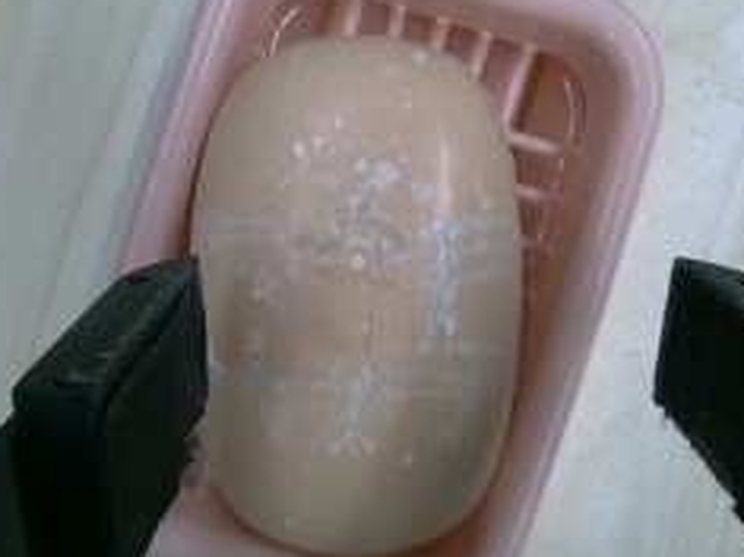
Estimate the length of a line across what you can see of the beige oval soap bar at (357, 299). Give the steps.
Actual span ≈ 9.0 cm
Endpoints: (357, 39), (357, 555)
Apparent span = 555 - 39 = 516 px
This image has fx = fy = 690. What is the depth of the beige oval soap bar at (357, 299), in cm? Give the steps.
Distance from the camera = focal length * actual span / apparent span = 690 * 9.0 / 516 = 12.0 cm
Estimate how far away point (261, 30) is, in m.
0.13
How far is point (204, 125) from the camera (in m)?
0.12
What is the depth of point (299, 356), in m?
0.11
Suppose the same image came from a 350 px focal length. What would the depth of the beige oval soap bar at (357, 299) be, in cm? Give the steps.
Distance from the camera = focal length * actual span / apparent span = 350 * 9.0 / 516 = 6.1 cm
